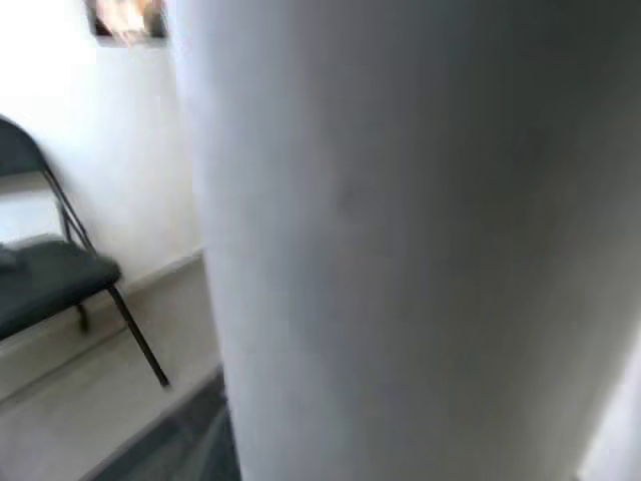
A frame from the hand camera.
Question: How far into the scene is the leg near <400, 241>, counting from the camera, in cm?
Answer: 8.7 cm

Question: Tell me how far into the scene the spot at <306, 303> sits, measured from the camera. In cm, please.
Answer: 9.1 cm

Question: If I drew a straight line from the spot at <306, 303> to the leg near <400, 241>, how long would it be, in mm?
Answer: 25 mm

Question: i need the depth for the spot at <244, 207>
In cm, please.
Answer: 8.4 cm

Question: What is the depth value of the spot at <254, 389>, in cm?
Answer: 6.1 cm

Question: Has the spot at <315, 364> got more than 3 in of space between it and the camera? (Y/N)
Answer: N

